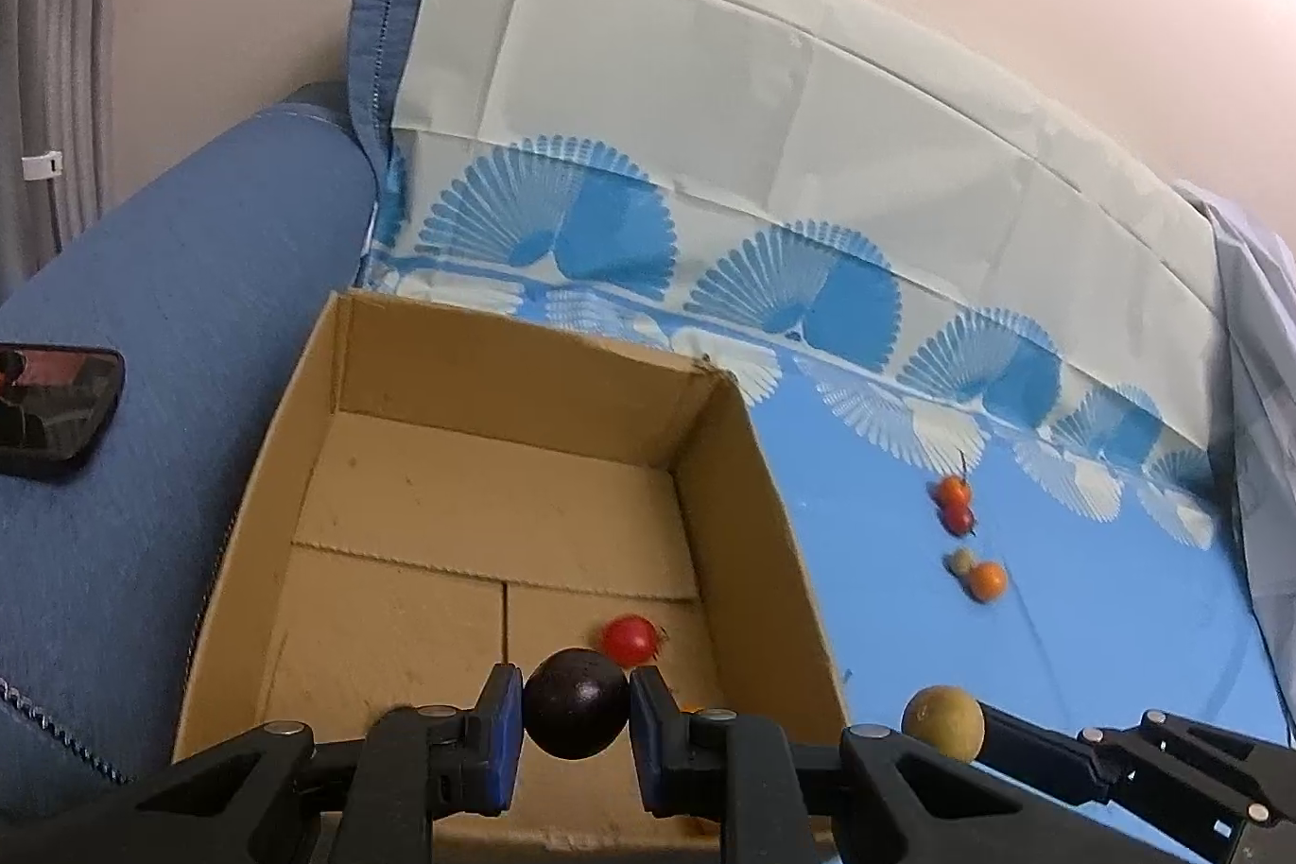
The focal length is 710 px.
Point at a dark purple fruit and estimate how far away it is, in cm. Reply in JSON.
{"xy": [576, 700], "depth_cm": 13.6}
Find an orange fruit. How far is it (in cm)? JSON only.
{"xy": [985, 581], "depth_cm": 57.0}
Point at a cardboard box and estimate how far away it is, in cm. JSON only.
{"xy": [470, 488], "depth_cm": 47.3}
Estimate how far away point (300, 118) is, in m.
0.581
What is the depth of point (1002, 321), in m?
0.754
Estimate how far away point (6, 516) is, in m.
0.212
